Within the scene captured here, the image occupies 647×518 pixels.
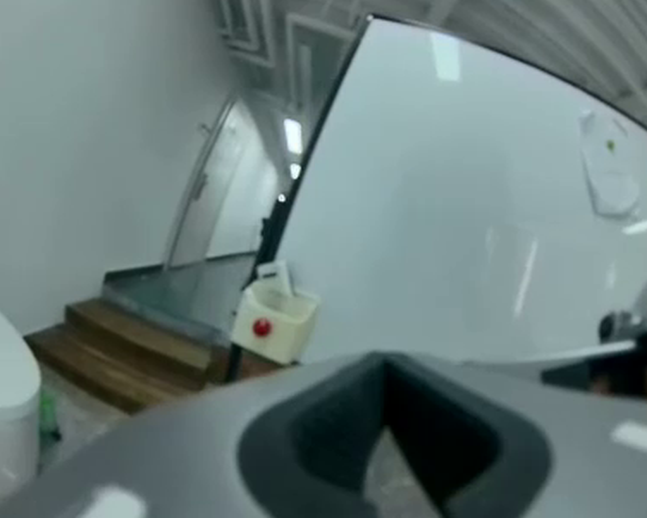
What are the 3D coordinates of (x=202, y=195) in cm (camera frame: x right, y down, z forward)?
(-134.1, -66.1, 275.6)

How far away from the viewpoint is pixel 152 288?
2.02m

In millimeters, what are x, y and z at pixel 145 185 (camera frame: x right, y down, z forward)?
(-1349, -506, 1782)

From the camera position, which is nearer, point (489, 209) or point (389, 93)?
point (489, 209)

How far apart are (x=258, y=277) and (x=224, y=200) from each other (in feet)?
10.73

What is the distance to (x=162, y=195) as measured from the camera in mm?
2067

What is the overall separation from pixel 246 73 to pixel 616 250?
3316mm

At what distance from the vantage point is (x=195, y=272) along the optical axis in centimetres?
292.9

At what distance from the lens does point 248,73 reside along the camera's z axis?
247.4 centimetres

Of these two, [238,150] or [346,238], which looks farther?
[238,150]

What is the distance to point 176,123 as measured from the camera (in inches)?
71.68

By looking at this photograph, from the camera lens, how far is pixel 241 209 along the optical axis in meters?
4.34

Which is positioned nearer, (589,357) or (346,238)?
(589,357)

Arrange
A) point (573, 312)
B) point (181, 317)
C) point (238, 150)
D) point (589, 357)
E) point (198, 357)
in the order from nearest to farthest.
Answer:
point (589, 357), point (573, 312), point (198, 357), point (181, 317), point (238, 150)

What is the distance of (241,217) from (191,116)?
2580mm

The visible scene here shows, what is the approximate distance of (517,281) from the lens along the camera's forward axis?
43.1cm

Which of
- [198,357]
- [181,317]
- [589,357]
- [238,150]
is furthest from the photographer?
[238,150]

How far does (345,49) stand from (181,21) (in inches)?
48.62

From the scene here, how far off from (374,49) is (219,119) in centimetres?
244.0

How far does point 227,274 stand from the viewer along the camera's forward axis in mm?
3402

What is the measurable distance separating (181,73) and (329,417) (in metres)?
2.29

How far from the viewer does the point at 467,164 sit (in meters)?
0.46

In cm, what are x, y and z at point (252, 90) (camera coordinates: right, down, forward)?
(-94.6, -199.4, 278.8)
